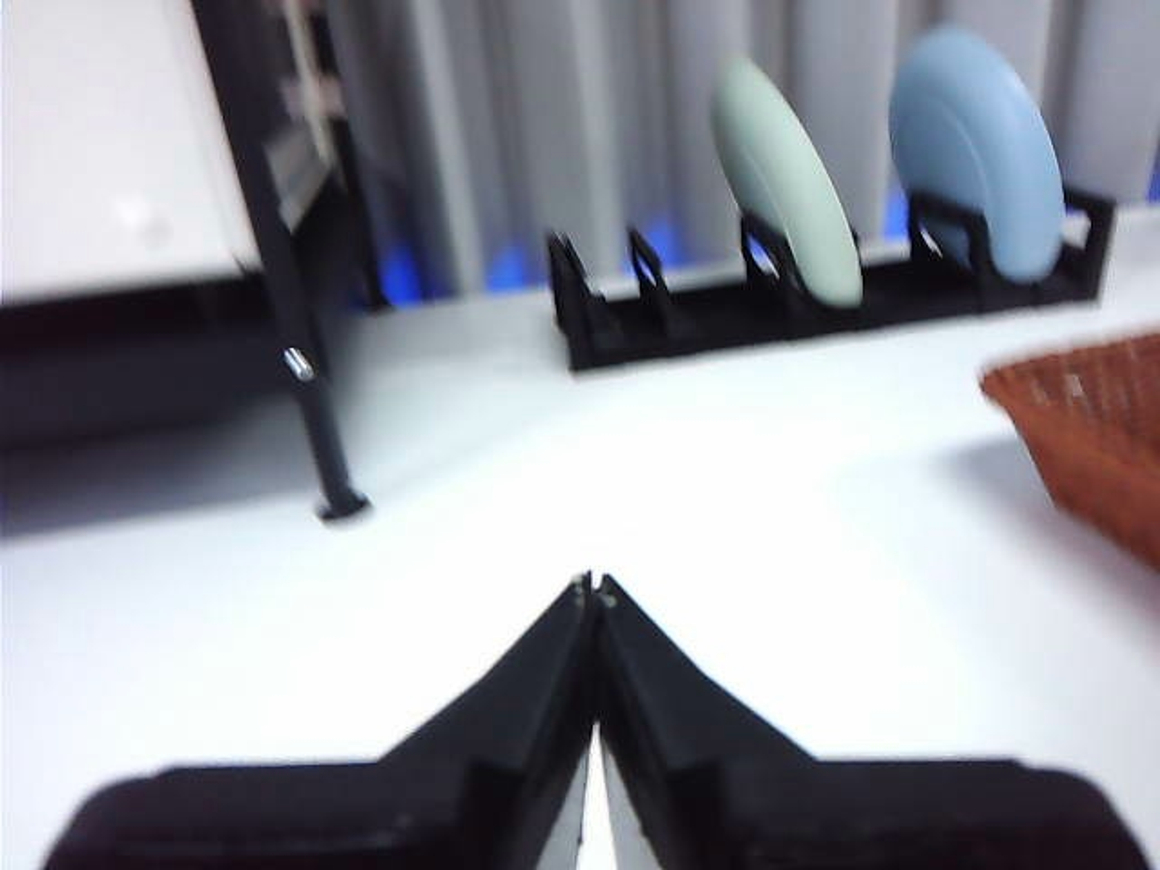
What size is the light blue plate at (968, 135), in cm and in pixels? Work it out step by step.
Real size: about 15.7 cm
Edge pixels: (899, 73), (1061, 219)
Apparent size = sqrt((1061 - 899)^2 + (219 - 73)^2) = 218 px
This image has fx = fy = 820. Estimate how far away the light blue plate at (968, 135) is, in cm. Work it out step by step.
Distance = focal length * real size / apparent size = 820 * 15.7 / 218 = 59.1 cm
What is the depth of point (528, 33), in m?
0.682
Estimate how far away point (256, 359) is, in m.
0.385
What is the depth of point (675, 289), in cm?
67.8
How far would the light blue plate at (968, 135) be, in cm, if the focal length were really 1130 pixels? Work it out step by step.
Distance = focal length * real size / apparent size = 1130 * 15.7 / 218 = 81.4 cm
